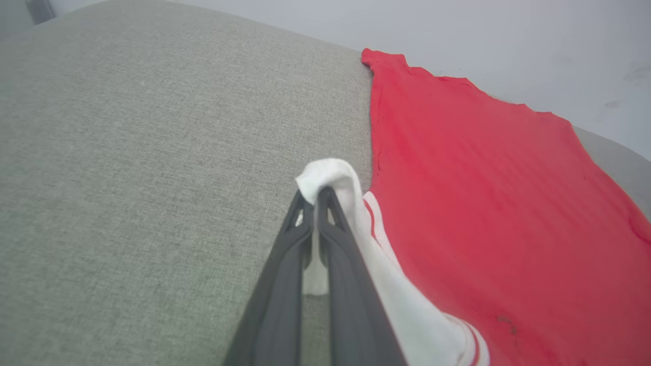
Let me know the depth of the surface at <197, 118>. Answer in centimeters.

20.3 centimeters

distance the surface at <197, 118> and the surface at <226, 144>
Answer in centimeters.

3.8 centimeters

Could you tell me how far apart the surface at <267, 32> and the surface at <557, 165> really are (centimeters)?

42.0 centimeters

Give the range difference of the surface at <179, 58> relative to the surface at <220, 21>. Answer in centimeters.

-9.6 centimeters

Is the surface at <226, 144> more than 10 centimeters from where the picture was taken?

Yep

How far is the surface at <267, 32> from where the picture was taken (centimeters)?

35.8 centimeters

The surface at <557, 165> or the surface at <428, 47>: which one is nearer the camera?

The surface at <557, 165>

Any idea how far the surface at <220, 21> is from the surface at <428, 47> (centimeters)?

45.5 centimeters

